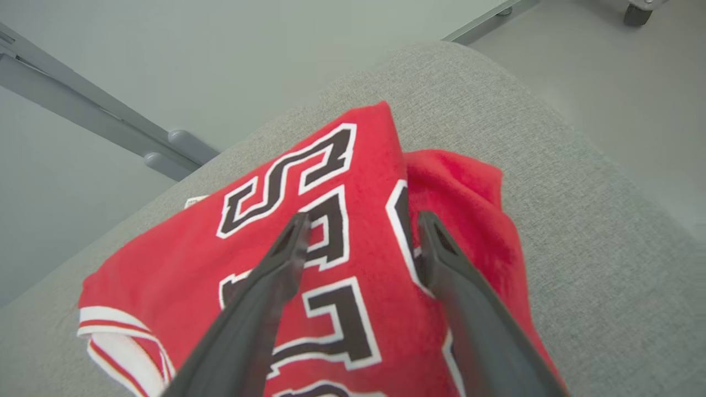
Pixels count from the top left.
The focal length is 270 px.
Operator: Let me know the depth of the metal rail at (82, 111). Report lengths in cm.
Robot: 40.8
Operator: Let me know the depth of point (534, 282). Report lengths in cm.
Robot: 13.3
Operator: Let me know the depth of point (119, 36). Report lengths in cm.
Robot: 35.9
Operator: Let me know the depth of point (108, 80). Report lengths in cm.
Robot: 39.4
Operator: Let me know the depth of point (52, 123). Report lengths in cm.
Robot: 39.9
Operator: Let me know the depth of point (79, 139). Report lengths in cm.
Robot: 43.6
Operator: What's the z-distance of point (76, 135) from the camera in cm?
Robot: 42.9
Operator: Give the 3D distance separating the metal rail at (82, 111) and point (52, 123). Report lengths in cm.
Robot: 4.9
